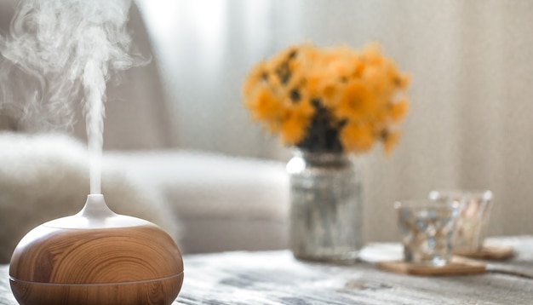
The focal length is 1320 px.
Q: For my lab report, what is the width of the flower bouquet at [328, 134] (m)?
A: Probably around 0.191 m.
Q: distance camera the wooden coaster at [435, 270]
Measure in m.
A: Somewhere near 1.565 m.
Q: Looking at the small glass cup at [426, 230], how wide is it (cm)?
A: I'd estimate 8.2 cm.
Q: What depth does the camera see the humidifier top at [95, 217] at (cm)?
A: Depth: 129.8 cm.
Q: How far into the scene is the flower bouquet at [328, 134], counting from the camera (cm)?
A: Close to 171.5 cm.
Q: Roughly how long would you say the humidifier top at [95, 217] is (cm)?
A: close to 10.5 cm
